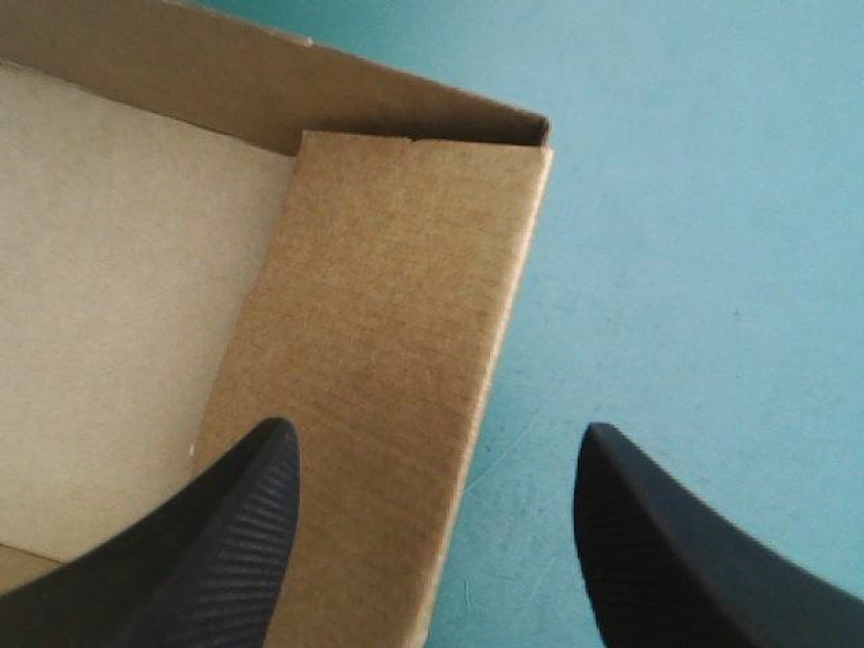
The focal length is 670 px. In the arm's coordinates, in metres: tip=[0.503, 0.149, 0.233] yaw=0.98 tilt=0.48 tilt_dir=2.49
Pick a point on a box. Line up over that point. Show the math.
Box: pixel (193, 296)
Spot straight below the gripper: (429, 440)
Gap right in the picture ≈ -0.092 m
Gap up in the picture ≈ 0.046 m
Picture right, in the arm's axes = (cos(yaw), sin(yaw)) = (cos(0.98), sin(0.98)) = (0.557, 0.830)
Picture up, in the arm's axes = (-sin(yaw), cos(yaw)) = (-0.830, 0.557)
Move = gap right × picture right + gap up × picture up = -0.092 × (0.557, 0.830) + 0.046 × (-0.830, 0.557) = (-0.089, -0.051) m
Goal = tip + move = (0.503, 0.149) + (-0.089, -0.051) = (0.414, 0.098) m
Length of the move = √((-0.089)² + (-0.051)²) = 0.103 m
Lined up before the move (within 0.02 m)? 0.103 ≥ 0.02, so no
